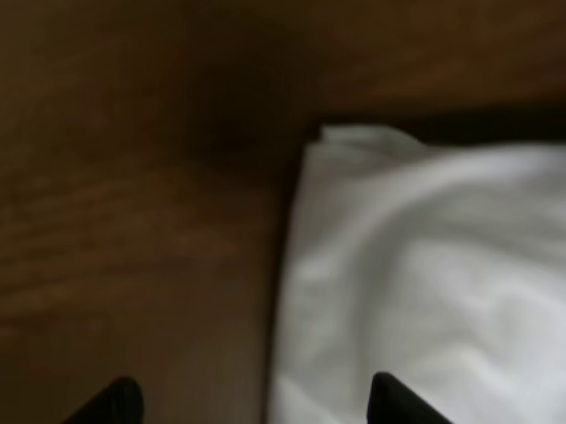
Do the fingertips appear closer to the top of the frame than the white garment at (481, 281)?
no

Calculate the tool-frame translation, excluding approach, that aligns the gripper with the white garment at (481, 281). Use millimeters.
right by 117 millimeters and down by 43 millimeters

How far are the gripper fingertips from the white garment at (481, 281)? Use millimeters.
~171 millimeters

